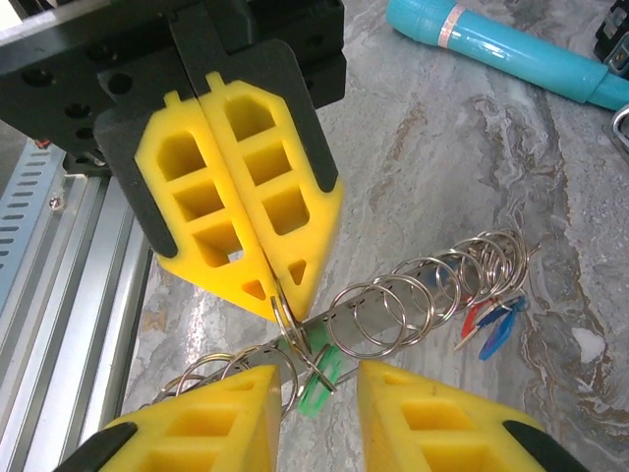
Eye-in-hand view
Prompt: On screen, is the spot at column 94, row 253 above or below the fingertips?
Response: above

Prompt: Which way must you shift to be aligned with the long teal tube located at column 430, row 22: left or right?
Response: right

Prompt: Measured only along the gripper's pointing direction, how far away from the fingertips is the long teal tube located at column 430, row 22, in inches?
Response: about 13.2 inches

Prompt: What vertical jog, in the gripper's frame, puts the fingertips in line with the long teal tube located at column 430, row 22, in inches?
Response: 4.0 inches up

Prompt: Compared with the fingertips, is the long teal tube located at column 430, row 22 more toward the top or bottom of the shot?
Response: top

